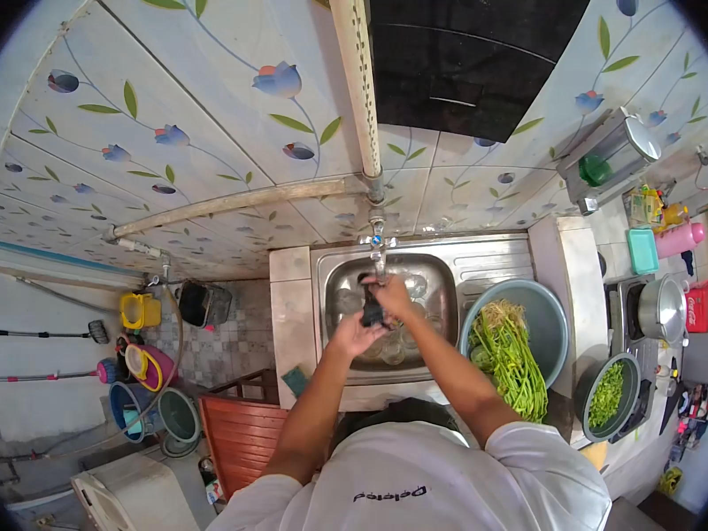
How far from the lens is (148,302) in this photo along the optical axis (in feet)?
4.845

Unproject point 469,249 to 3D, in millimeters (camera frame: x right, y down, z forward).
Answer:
(334, -48, 736)

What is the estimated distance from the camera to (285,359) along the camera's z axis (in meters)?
0.753

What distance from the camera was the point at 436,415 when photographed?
0.519 meters

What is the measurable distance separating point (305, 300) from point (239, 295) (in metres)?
0.980

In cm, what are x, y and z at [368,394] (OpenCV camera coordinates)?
(4.2, 36.3, 70.8)

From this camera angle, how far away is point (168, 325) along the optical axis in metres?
1.592

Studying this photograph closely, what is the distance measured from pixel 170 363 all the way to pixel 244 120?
172.0cm

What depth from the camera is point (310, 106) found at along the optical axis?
0.802 feet

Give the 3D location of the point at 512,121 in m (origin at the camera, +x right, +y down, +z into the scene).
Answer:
(0.163, -0.150, 0.217)

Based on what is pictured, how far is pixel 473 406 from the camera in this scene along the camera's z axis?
13.63 inches

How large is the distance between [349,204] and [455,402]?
16.33 inches

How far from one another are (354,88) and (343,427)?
690 millimetres

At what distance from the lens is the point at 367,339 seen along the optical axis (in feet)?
1.881

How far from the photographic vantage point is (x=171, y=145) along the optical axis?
25.7cm

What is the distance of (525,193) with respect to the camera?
470 millimetres

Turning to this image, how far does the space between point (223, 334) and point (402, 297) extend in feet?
4.472

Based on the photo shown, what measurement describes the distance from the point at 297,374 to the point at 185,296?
113.8cm
